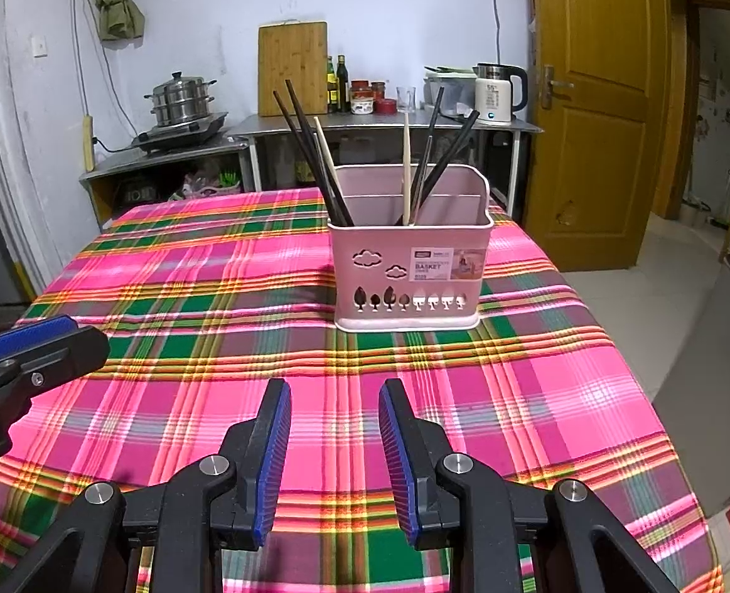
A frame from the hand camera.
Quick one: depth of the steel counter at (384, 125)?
About 1.27 meters.
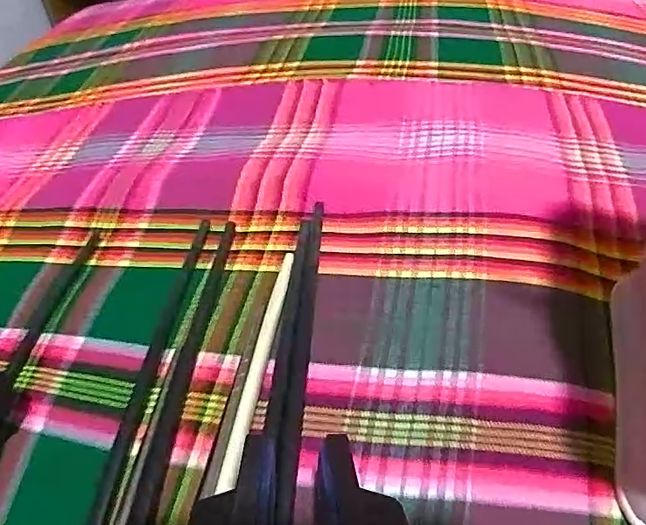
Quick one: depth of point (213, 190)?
About 0.23 meters.
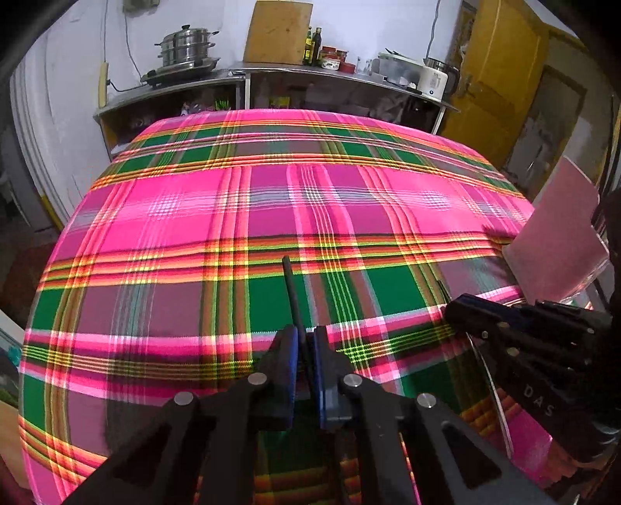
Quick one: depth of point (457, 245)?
About 0.19 meters.
